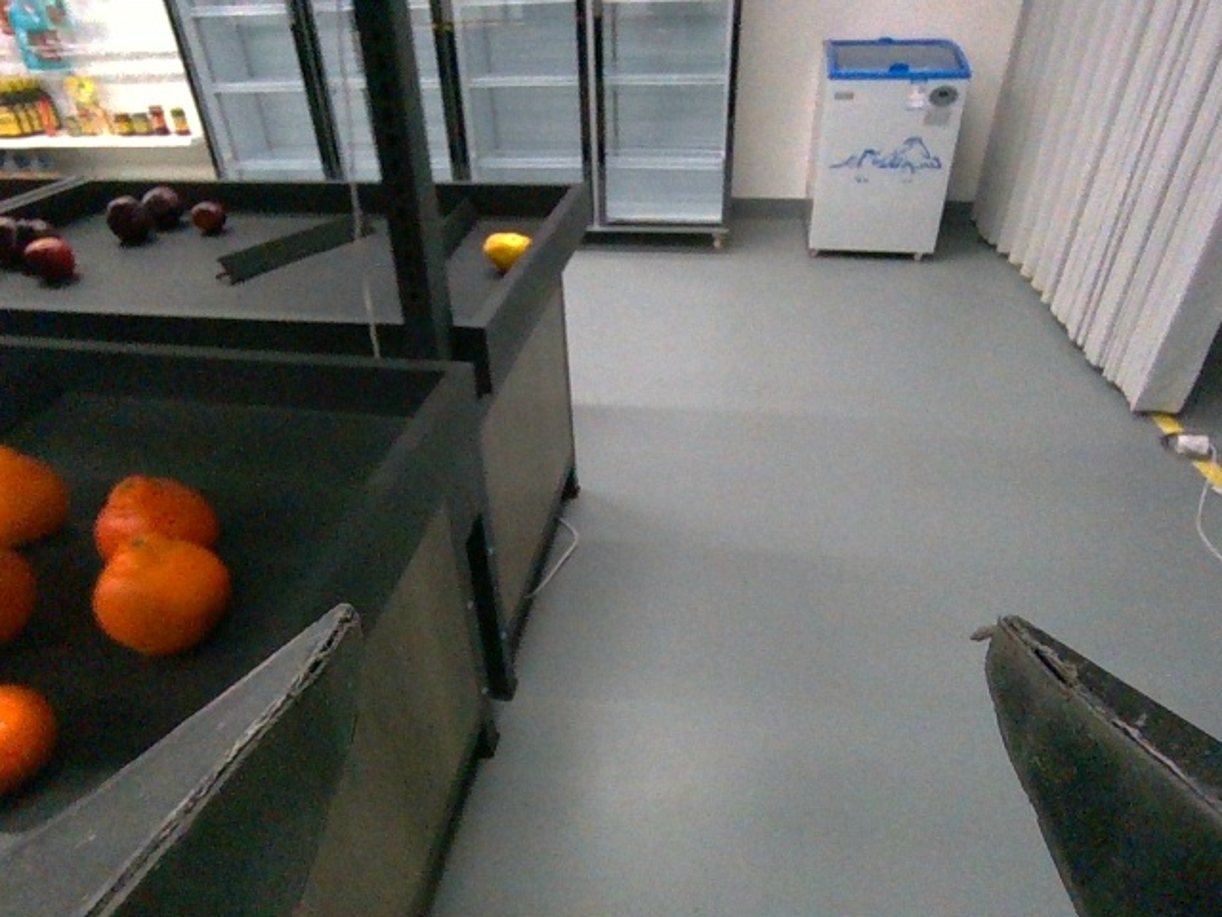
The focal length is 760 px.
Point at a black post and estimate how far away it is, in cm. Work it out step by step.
Position in the image: (392, 174)
Edge pixels: (382, 182), (431, 175)
Apparent size = sqrt((431 - 382)^2 + (182 - 175)^2) = 49 px
True size ≈ 5.4 cm
Depth = focal length * true size / apparent size = 760 * 5.4 / 49 = 83.8 cm
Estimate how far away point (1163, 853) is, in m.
0.072
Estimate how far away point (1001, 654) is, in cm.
9.8
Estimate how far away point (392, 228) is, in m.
0.864
